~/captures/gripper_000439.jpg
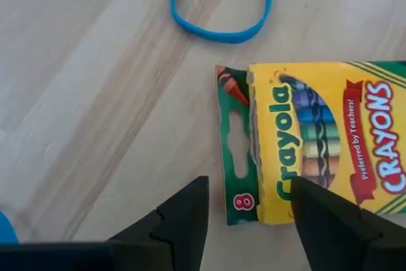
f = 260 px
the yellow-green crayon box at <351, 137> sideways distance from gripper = right: 4 cm
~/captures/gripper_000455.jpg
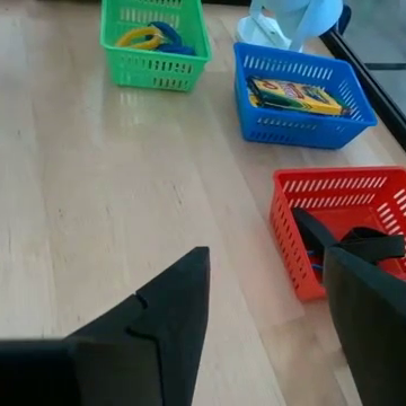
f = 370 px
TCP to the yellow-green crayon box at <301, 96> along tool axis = 35 cm
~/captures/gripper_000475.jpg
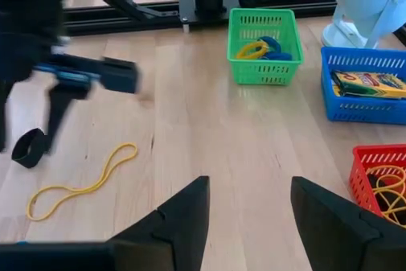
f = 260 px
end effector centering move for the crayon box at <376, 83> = right: 20 cm; up: 0 cm
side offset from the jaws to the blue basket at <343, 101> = right: 14 cm
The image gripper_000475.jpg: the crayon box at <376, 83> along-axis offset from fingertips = 29 cm
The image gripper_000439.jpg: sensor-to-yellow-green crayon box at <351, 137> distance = 12 cm
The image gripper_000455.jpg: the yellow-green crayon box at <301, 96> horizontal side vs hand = right
